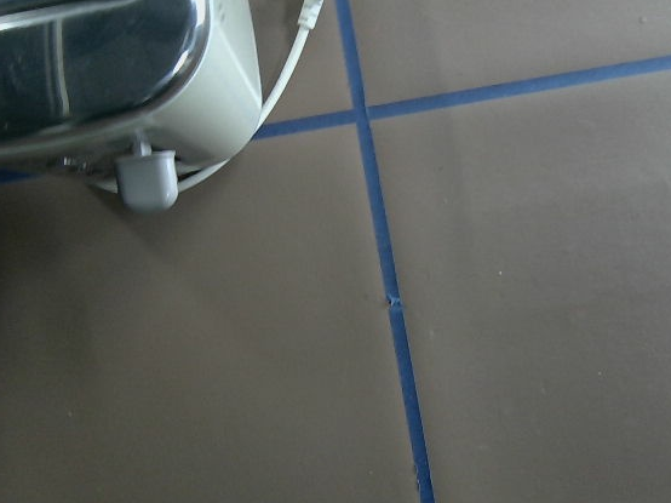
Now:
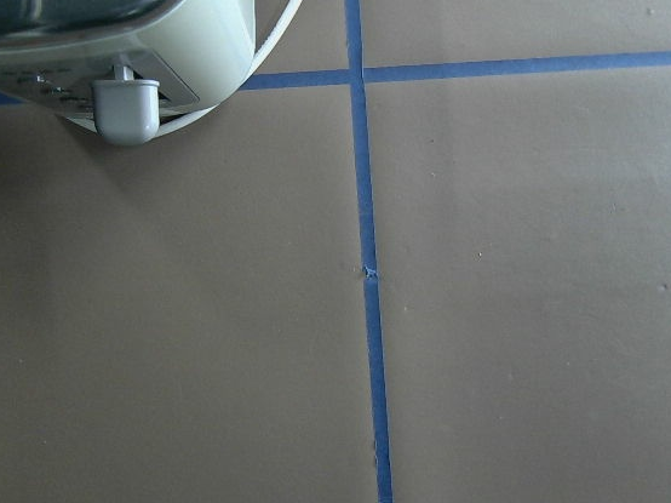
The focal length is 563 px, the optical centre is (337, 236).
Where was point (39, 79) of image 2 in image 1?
[65, 162]
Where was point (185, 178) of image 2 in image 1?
[209, 229]
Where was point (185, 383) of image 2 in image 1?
[227, 425]
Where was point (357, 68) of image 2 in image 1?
[361, 107]
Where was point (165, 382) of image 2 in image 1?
[207, 426]
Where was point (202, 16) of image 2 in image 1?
[209, 90]
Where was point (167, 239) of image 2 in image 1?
[197, 288]
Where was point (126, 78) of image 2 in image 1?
[144, 153]
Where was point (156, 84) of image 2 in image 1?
[172, 154]
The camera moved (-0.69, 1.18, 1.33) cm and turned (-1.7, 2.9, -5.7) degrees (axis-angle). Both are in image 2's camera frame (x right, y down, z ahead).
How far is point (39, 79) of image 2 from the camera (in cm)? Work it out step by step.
In image 1: (65, 162)
Lens distortion: small
With the camera's turn undone = (65, 162) rotated by (1.7, -2.9, 5.7) degrees = (37, 114)
Disparity in y = 114 - 79 = 35 px
Pixels from centre = 114 - 236 = -122 px
Depth = (focal length · move down - pixels from centre · move ahead) / disparity = (563 · 1.18 - (-122) · 1.33) / 35 = (664.34 - (-162.26)) / 35 = 826.6 / 35 = 23.6 cm
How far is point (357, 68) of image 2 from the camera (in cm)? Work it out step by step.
In image 1: (361, 107)
Lens distortion: small
With the camera's turn undone = (361, 107) rotated by (1.7, -2.9, 5.7) degrees = (346, 91)
Disparity in y = 91 - 68 = 23 px
Pixels from centre = 91 - 236 = -145 px
Depth = (focal length · move down - pixels from centre · move ahead) / disparity = (563 · 1.18 - (-145) · 1.33) / 23 = (664.34 - (-192.85)) / 23 = 857.19 / 23 = 37.3 cm
